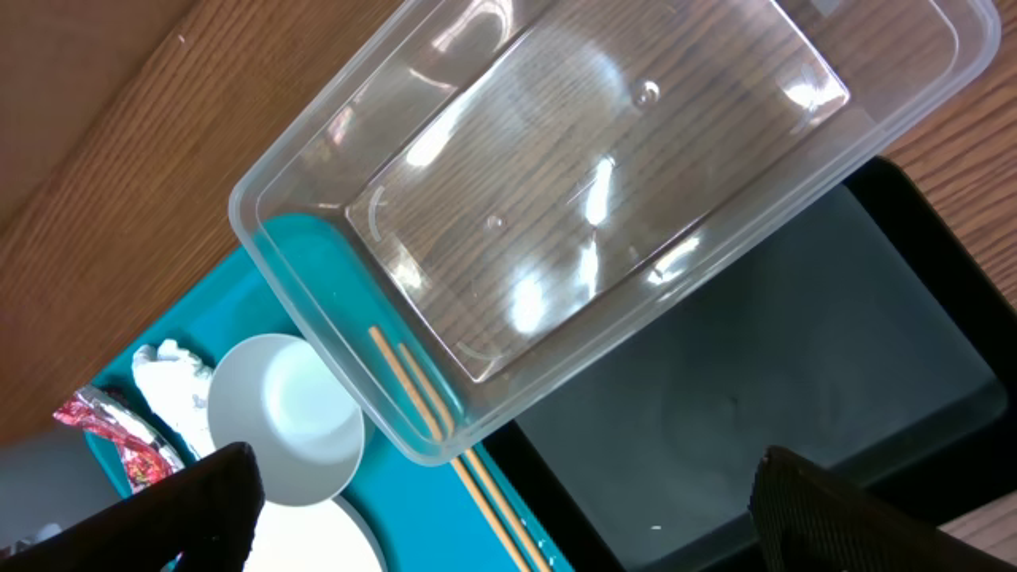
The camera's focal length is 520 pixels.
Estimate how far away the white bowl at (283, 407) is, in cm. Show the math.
True size ≈ 12.1 cm
Edges: (229, 353), (339, 491)
Size in the image = √((339 - 229)² + (491 - 353)²) = 176 px
Depth = focal length · true size / size in the image = 520 · 12.1 / 176 = 35.8 cm
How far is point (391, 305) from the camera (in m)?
0.359
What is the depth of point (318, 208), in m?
0.349
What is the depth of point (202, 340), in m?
0.404
